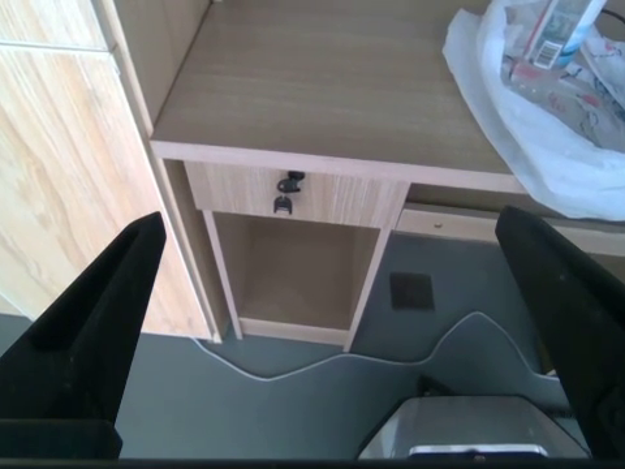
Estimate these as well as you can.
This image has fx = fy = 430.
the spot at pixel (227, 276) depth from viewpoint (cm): 77
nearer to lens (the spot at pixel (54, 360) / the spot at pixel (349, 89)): spot at pixel (54, 360)
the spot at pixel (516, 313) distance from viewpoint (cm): 111
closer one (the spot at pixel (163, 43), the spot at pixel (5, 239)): spot at pixel (163, 43)
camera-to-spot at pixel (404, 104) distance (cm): 54
